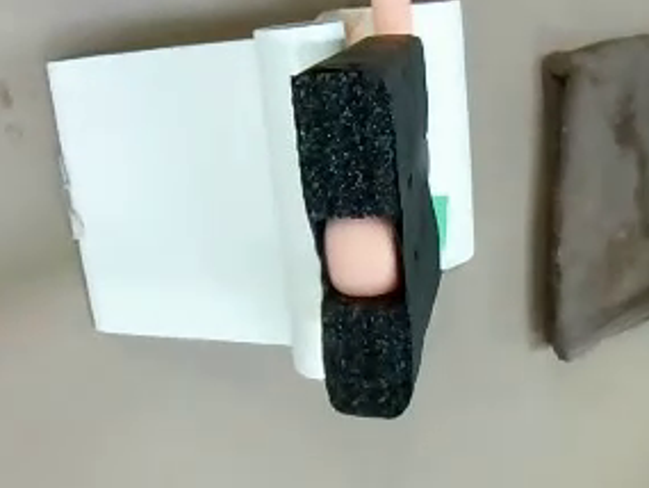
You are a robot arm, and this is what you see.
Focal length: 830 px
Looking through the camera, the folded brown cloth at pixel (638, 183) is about 17 inches away.
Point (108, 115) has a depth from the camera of 11 inches.
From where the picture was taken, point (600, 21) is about 16 inches away.
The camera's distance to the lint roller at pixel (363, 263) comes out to 7 inches.
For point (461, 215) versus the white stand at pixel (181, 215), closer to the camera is the white stand at pixel (181, 215).
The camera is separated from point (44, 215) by 11 inches.
